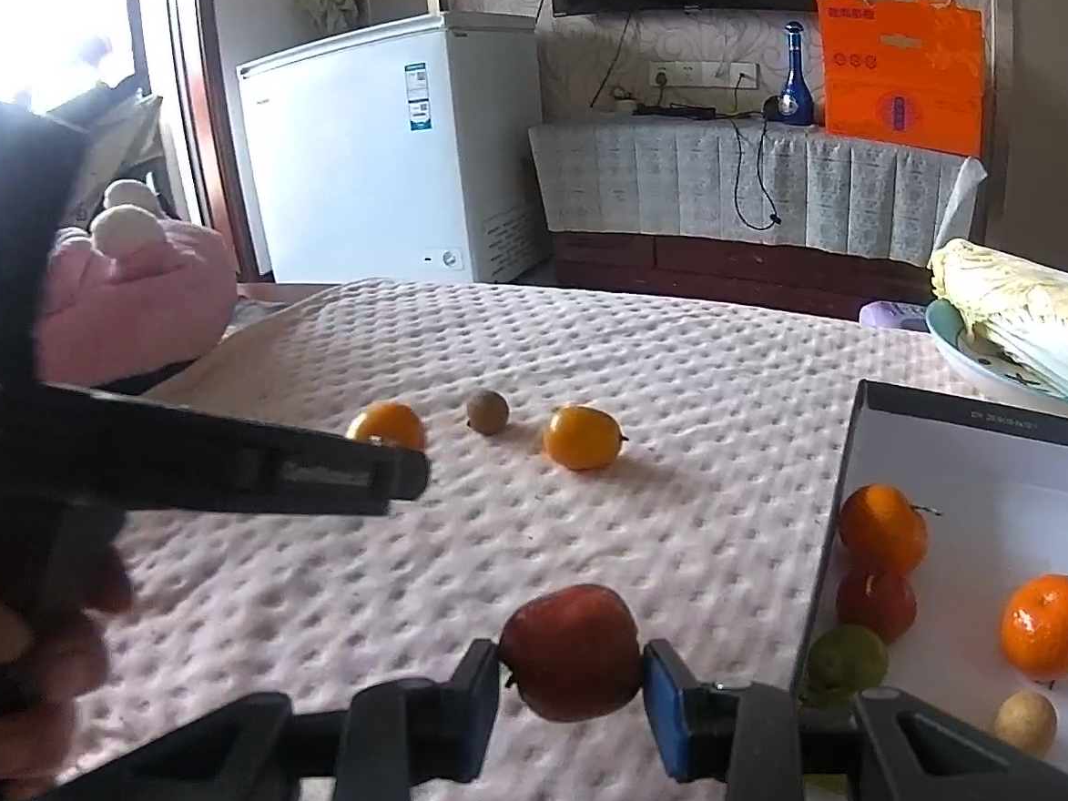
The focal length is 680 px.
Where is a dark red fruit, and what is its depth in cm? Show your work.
Pixel: (572, 652)
Edge pixels: (511, 680), (637, 632)
Apparent span = √((637 − 511)² + (680 − 632)²) = 135 px
True span ≈ 2.8 cm
Distance from the camera = focal length × true span / apparent span = 680 × 2.8 / 135 = 14.1 cm
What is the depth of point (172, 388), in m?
0.47
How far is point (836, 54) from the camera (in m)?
1.28
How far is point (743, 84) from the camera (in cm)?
175.8
